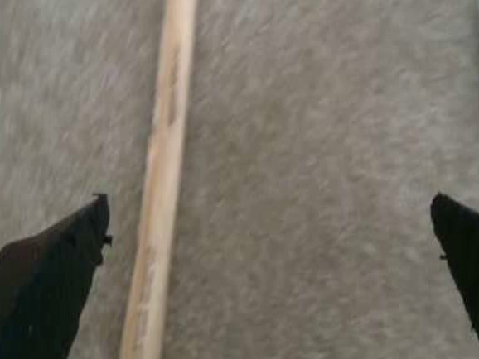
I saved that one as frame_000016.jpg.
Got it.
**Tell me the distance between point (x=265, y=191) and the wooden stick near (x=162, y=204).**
about 5.0 cm

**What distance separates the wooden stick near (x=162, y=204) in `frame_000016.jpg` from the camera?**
about 19.0 cm

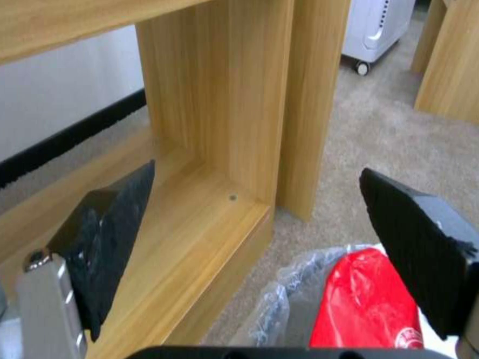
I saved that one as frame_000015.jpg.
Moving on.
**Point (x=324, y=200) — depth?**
about 72.2 cm

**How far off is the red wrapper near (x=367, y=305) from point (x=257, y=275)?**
about 34.7 cm

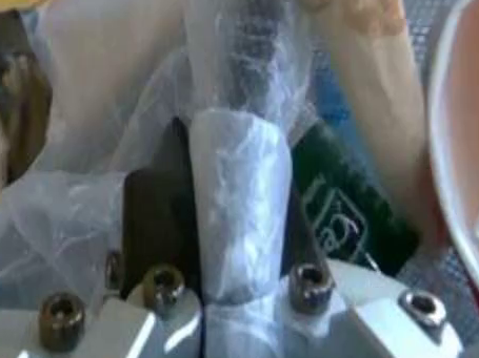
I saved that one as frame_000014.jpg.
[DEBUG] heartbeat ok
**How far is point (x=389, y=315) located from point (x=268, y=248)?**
about 2.4 cm

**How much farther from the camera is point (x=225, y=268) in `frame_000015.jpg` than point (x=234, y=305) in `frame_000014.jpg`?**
33.6 cm

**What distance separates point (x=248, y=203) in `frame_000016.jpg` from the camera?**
about 19.8 cm

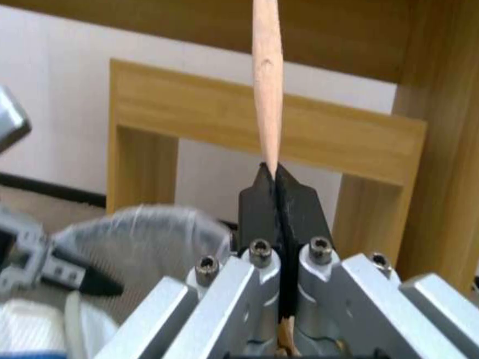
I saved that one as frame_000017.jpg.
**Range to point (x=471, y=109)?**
about 47.4 cm

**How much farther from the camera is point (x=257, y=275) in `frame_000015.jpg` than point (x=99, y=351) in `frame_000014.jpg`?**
43.9 cm

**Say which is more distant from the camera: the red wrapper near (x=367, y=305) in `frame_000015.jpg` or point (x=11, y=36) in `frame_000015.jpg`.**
the red wrapper near (x=367, y=305) in `frame_000015.jpg`

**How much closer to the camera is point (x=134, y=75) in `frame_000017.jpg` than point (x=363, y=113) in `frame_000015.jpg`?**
50.9 cm

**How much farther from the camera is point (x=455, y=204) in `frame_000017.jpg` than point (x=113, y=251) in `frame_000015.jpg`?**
39.3 cm

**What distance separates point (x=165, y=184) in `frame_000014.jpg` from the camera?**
about 11.8 cm

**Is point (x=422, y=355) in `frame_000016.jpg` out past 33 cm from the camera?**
no

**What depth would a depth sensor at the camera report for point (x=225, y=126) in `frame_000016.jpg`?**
about 21.2 cm

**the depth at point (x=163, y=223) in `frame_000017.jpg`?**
about 21.0 cm

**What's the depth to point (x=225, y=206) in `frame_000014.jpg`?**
about 10.1 cm

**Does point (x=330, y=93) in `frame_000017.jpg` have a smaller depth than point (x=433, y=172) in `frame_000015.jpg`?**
no

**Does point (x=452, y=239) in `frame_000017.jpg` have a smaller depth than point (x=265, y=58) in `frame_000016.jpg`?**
no

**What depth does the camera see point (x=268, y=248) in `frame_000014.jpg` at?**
about 10.2 cm

